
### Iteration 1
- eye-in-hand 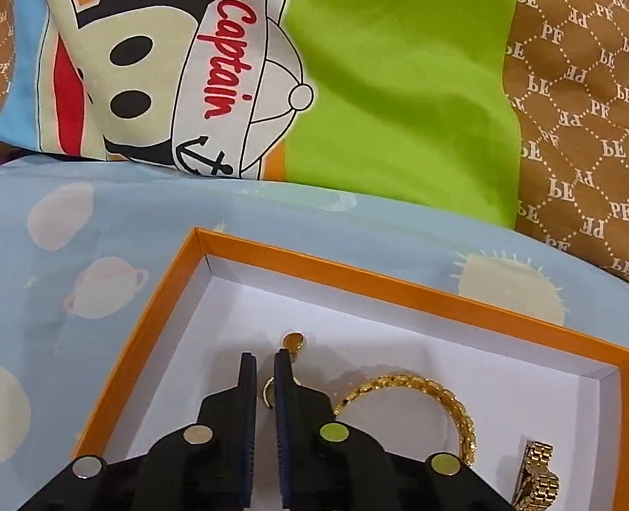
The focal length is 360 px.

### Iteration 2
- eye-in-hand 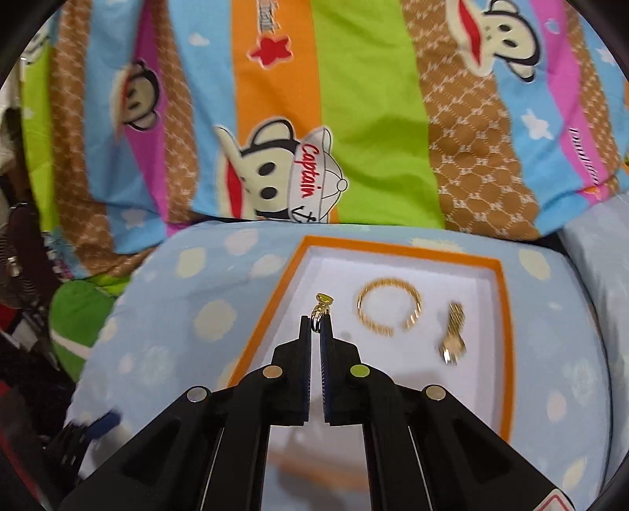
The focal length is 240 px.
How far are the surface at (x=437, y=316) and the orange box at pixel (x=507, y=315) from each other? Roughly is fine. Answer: 7 cm
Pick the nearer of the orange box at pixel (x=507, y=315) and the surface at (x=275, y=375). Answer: the surface at (x=275, y=375)
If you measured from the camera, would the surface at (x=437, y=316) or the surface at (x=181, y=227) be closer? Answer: the surface at (x=437, y=316)
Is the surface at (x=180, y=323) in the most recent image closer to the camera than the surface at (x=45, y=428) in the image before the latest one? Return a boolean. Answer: false
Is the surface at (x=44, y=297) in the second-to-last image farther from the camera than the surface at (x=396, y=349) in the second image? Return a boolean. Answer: false
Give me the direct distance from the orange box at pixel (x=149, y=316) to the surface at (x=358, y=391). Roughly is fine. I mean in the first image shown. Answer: 8 cm
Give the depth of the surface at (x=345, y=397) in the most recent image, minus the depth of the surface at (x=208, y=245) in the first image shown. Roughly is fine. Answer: -6 cm
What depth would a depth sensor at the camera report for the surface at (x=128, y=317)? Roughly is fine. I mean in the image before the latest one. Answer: 14 cm
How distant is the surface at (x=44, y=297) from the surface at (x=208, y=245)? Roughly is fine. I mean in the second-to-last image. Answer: 9 cm
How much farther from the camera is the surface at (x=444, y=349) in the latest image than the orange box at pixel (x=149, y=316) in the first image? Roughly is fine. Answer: 6 cm
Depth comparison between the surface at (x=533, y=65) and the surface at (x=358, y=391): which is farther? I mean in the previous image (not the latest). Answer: the surface at (x=533, y=65)
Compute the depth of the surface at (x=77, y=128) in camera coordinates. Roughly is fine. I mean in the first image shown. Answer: 21 cm
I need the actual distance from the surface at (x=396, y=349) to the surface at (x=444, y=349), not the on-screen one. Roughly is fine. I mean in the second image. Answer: 4 cm
